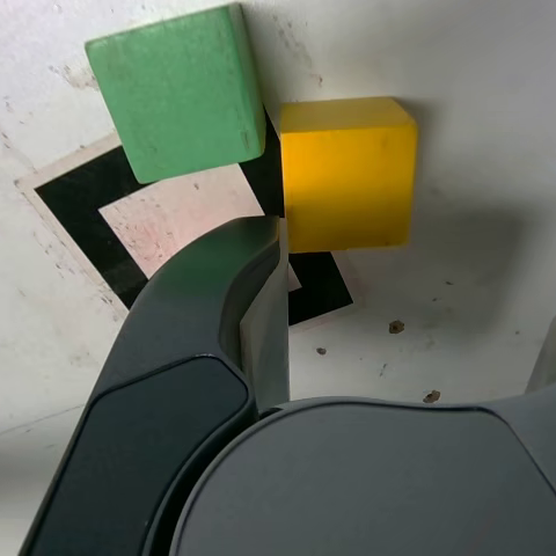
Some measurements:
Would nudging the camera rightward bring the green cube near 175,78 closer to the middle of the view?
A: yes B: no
B
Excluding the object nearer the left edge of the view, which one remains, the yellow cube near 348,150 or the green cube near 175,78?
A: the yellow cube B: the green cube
A
